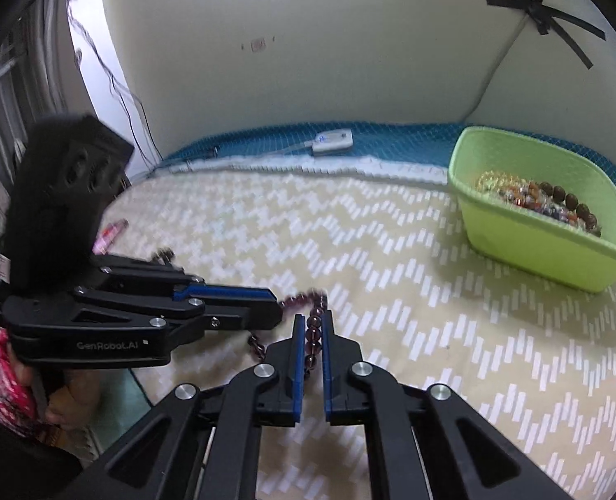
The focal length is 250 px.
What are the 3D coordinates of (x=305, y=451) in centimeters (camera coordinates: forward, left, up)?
(9.0, 0.2, -9.4)

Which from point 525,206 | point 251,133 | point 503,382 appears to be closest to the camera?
point 503,382

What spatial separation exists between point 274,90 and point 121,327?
1.635 ft

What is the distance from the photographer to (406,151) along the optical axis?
0.297 m

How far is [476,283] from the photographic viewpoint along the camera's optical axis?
13.1 centimetres

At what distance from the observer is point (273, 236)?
21.9cm

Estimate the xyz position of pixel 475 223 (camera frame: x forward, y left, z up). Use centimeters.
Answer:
(13.0, -10.2, 1.7)

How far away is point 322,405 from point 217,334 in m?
0.084

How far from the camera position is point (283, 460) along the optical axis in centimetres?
8.8

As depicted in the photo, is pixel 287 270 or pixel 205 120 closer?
pixel 287 270

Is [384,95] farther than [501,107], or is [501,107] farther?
[384,95]

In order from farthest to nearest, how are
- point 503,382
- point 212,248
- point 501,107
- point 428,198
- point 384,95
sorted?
1. point 384,95
2. point 501,107
3. point 212,248
4. point 428,198
5. point 503,382

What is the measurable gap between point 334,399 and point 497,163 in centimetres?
27.2

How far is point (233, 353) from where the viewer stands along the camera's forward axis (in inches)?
5.50

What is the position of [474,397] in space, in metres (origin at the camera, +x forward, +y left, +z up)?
(0.085, -0.079, -0.069)

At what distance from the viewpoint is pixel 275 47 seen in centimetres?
35.6

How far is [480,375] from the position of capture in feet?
0.302

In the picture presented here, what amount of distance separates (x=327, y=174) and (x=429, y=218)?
140 millimetres

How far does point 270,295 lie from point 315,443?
8.4 cm

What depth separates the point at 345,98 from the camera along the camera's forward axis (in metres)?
0.385

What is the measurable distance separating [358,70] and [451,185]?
0.331 m

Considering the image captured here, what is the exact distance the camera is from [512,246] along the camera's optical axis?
4.59 inches

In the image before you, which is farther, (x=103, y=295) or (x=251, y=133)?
(x=251, y=133)
